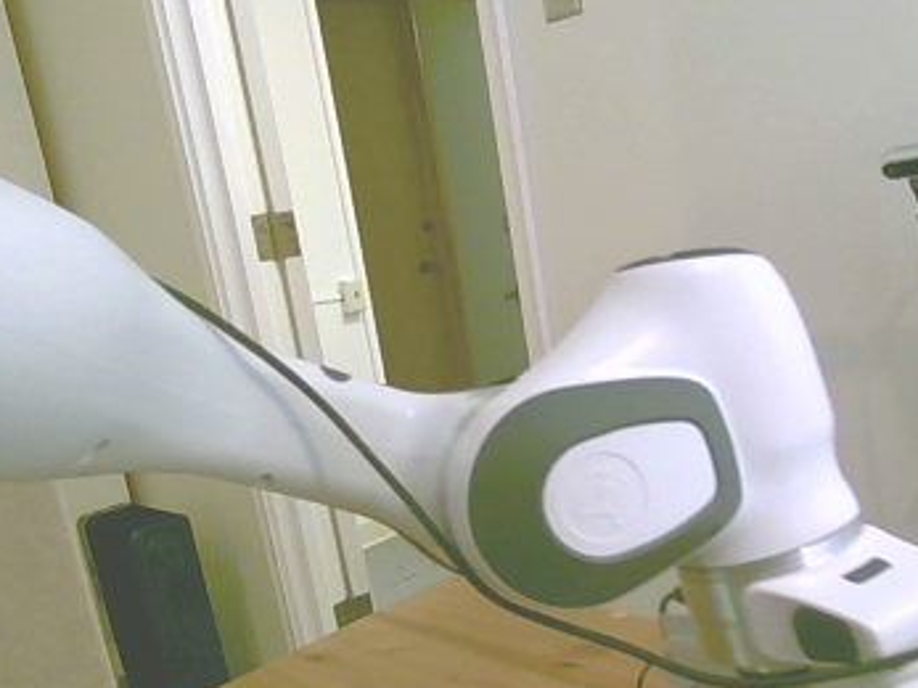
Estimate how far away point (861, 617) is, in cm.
40.1
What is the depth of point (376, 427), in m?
0.479
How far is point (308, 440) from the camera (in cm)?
46.2
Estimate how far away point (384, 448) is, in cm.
48.1
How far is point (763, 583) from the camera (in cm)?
43.2
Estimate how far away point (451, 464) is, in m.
0.417
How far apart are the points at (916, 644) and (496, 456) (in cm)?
17.6
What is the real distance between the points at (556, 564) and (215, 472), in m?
0.167
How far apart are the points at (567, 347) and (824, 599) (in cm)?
14.4
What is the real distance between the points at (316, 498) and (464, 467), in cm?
11.1
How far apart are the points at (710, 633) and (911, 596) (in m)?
0.093
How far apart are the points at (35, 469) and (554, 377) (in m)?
0.185
